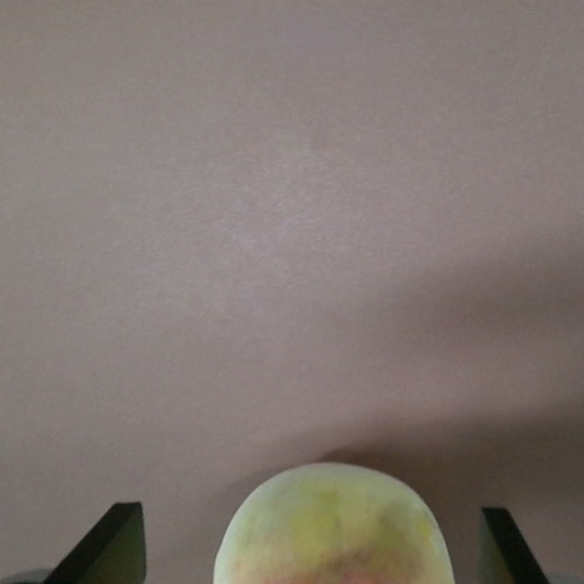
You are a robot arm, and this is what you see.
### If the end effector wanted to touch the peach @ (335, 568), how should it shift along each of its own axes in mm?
5 mm to the right, 20 mm down and 9 mm forward in the hand's frame.

